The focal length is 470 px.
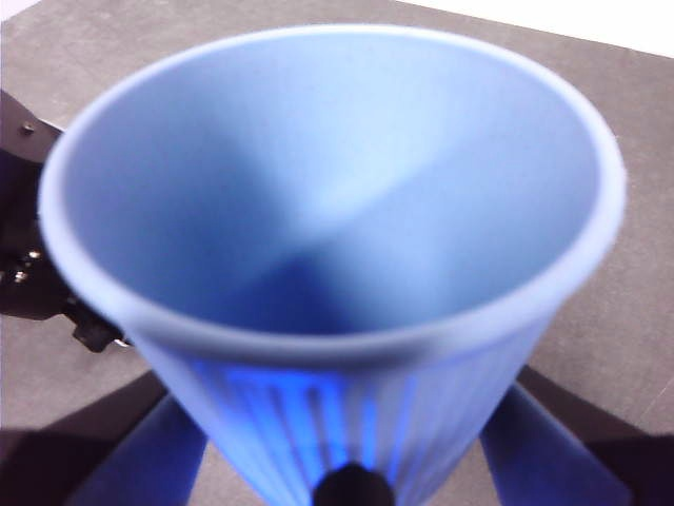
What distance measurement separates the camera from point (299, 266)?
129 mm

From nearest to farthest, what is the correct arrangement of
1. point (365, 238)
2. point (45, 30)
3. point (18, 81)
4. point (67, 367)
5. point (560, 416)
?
point (560, 416)
point (365, 238)
point (67, 367)
point (18, 81)
point (45, 30)

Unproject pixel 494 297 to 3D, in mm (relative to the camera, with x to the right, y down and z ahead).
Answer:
(31, 10, 99)

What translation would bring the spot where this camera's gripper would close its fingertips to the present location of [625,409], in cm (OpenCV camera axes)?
(20.9, 9.2, 22.2)

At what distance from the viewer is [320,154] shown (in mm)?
114

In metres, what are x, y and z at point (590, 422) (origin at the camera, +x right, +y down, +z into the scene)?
(0.041, 0.028, 0.079)

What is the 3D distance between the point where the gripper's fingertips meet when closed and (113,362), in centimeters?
32.2

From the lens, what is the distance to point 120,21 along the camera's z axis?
2.357 ft

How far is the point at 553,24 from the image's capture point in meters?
0.634

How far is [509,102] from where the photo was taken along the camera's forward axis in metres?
0.088

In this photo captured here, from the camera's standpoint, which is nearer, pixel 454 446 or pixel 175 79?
pixel 454 446

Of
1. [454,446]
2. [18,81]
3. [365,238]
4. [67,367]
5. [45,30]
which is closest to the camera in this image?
[454,446]

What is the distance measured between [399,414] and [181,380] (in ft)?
0.093

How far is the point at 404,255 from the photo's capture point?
12.4cm

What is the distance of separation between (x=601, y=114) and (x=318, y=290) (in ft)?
1.822

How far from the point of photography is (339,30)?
0.323 feet

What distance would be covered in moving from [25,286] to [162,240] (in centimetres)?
23.7

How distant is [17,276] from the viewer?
0.887 feet

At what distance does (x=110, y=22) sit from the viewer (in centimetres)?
71.7

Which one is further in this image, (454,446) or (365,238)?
(365,238)

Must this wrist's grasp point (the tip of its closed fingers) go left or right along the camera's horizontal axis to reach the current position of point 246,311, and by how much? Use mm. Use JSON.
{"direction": "left", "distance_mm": 25}

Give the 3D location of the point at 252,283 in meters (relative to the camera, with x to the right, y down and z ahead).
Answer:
(-0.024, 0.008, 0.123)

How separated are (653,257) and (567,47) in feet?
1.149

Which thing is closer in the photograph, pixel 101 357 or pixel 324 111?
pixel 324 111

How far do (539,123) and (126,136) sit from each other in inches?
2.85

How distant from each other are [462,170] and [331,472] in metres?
0.065

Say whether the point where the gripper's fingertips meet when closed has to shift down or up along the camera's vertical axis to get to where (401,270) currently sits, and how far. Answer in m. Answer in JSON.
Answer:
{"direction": "up", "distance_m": 0.021}
